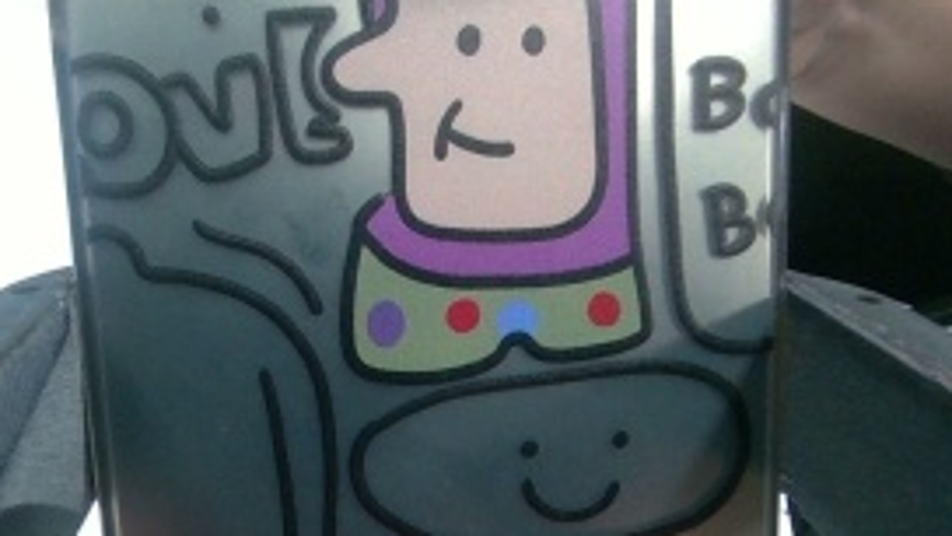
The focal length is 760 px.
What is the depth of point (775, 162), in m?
0.079
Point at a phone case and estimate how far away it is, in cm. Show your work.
Position in the image: (421, 141)
Edges: (89, 357), (768, 357)
Span in pixels = 768 - 89 = 679 px
Real span ≈ 7.2 cm
Depth = focal length * real span / span in pixels = 760 * 7.2 / 679 = 8.1 cm
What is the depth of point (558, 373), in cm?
8.1
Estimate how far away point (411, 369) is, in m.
0.079
